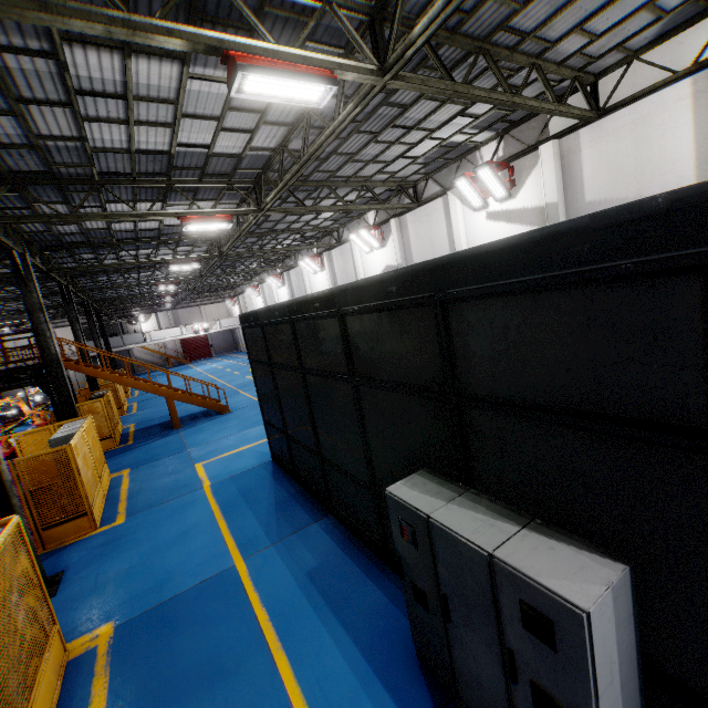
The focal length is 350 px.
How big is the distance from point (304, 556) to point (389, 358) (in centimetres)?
427

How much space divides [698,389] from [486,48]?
8764mm

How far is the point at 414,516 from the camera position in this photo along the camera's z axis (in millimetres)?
3502

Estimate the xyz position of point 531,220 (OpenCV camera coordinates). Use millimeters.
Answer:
(6160, -4625, 12281)

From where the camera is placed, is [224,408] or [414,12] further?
[224,408]

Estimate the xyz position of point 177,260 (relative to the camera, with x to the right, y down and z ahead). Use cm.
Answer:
(-908, -481, 1822)

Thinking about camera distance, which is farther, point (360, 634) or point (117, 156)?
point (117, 156)

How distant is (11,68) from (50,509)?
884 centimetres

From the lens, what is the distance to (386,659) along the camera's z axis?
428 cm

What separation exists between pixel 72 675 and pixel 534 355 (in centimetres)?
720

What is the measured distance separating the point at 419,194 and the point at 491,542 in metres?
16.3

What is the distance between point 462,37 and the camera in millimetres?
7238

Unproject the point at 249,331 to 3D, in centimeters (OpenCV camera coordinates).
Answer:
(-290, -63, 982)

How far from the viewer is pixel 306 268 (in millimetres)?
26688

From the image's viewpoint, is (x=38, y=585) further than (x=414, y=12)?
No

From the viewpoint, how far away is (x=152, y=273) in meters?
26.9

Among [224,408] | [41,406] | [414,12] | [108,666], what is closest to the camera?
[108,666]

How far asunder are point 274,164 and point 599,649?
43.2ft

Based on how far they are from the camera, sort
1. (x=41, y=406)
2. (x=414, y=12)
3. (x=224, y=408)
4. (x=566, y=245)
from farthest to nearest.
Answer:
(x=41, y=406), (x=224, y=408), (x=414, y=12), (x=566, y=245)

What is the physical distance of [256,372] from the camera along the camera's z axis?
33.7ft

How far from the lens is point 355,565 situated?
19.4 feet

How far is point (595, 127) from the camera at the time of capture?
399 inches

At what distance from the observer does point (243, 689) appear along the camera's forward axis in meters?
4.25
